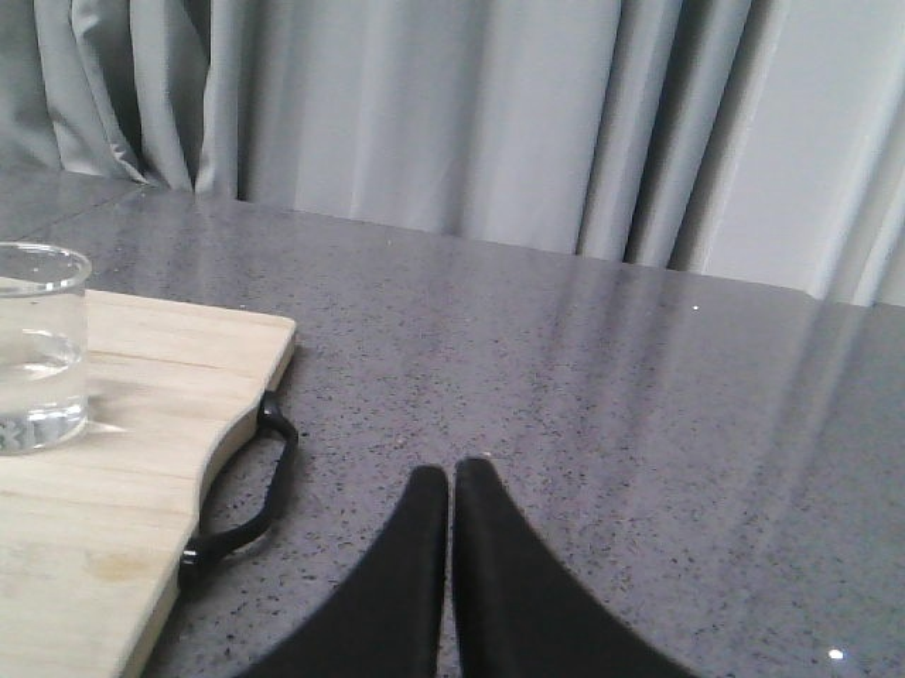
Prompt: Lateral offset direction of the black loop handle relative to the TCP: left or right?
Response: Left.

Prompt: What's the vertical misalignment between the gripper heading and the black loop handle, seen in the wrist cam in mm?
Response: Down: 69 mm.

